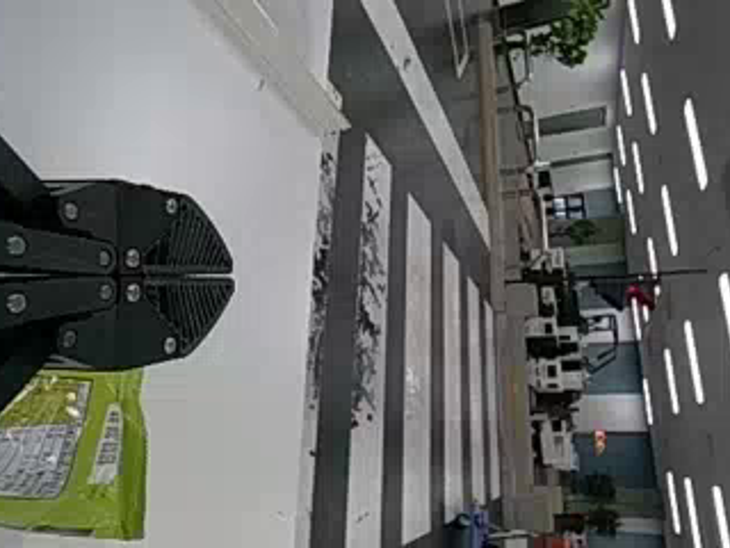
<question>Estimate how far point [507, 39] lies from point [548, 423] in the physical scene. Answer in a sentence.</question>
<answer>I get 6.5 m.</answer>
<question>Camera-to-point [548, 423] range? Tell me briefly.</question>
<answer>Estimated at 8.3 m.</answer>
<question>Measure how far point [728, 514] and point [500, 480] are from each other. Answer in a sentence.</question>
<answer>It comes to 3.2 m.</answer>
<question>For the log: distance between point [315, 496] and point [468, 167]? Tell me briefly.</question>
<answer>approx 4.5 m</answer>
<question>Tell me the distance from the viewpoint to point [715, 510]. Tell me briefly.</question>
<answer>6.9 m from the camera.</answer>
